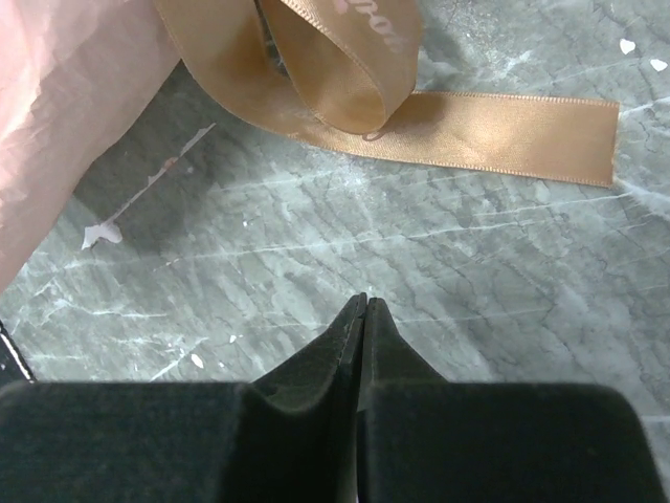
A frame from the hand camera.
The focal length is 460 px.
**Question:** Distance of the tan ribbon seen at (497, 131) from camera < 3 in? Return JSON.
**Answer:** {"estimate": false}

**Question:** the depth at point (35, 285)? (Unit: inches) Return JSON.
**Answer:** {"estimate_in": 11.3}

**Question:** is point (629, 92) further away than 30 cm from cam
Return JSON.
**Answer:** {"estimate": false}

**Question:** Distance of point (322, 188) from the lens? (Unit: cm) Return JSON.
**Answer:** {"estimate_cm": 18.6}

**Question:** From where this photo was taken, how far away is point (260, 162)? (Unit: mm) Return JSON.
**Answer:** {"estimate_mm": 197}

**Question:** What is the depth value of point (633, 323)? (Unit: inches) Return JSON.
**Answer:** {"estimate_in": 5.7}

